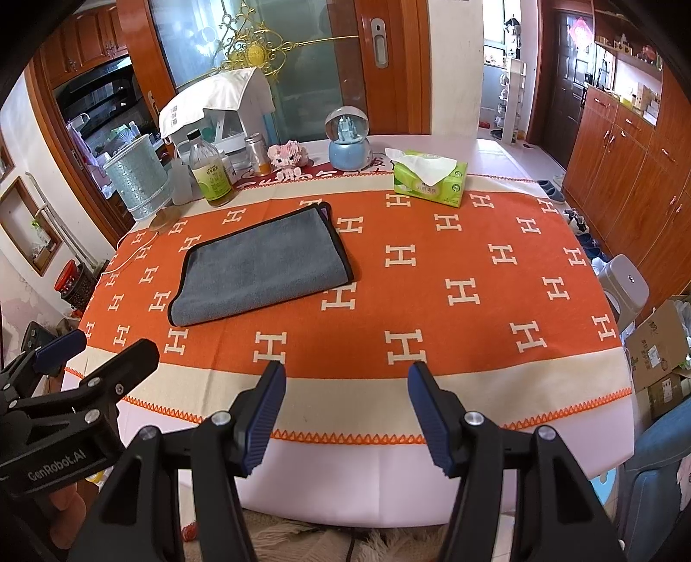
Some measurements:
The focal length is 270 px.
Estimate the depth separation of the point at x=275, y=121 relative to the point at x=266, y=202.
Answer: 17.8 cm
which one closer to camera, the point at x=558, y=189 or the point at x=286, y=138?
Answer: The point at x=286, y=138
What is the direct line distance between the point at x=338, y=205 and the point at x=366, y=503?
Answer: 48.3 cm
Am I right that the point at x=338, y=205 is closer to the camera than the point at x=366, y=503, or not?
Answer: No
what depth is the point at x=432, y=214 at
Answer: 44.9 cm
Find the real distance, not the image one, between the point at x=266, y=202 and the point at x=558, y=189.
Answer: 243.8 cm
Measure the point at x=286, y=138 to the point at x=432, y=214, straight line.
Answer: 63.3 cm
